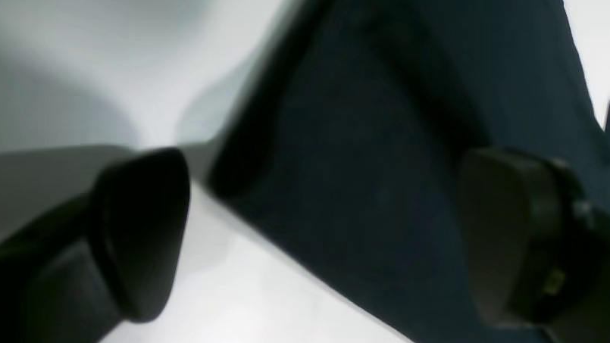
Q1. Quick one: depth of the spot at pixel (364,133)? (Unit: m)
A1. approx. 0.187 m

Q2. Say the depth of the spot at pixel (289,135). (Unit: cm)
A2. approx. 16.1 cm

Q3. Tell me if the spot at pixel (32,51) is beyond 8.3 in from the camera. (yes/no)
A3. no

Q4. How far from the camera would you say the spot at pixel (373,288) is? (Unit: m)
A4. approx. 0.193 m

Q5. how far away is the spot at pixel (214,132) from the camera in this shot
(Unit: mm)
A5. approx. 143 mm

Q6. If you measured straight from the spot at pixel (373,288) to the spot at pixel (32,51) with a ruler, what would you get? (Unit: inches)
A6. approx. 6.2 in

